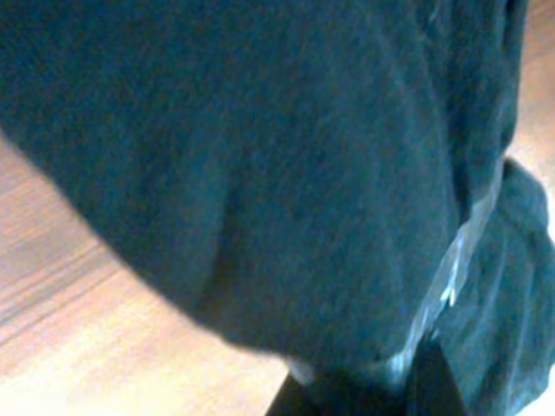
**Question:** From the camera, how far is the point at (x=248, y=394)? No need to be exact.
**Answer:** Estimated at 34 cm.

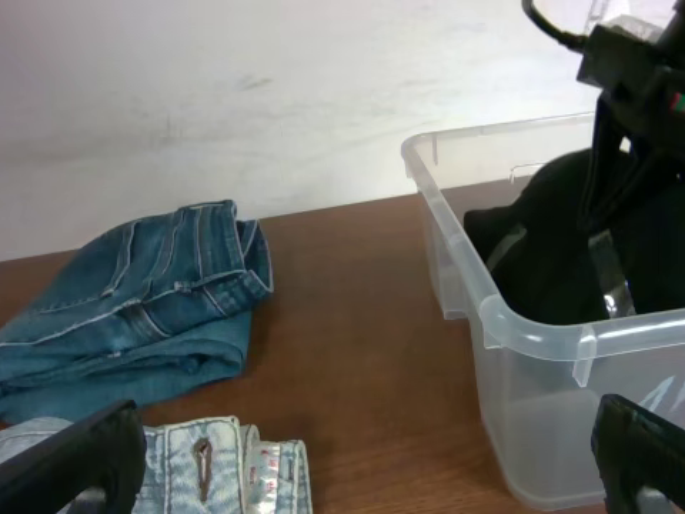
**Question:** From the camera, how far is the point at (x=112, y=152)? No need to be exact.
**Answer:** Estimated at 57 cm.

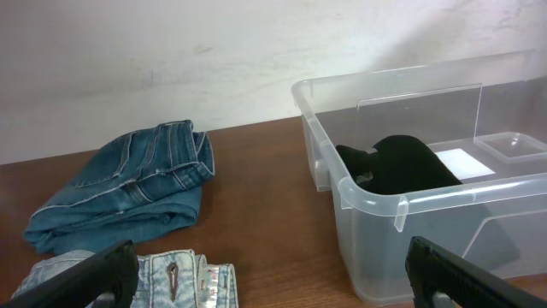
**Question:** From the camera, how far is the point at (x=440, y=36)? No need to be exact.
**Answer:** Estimated at 60 cm.

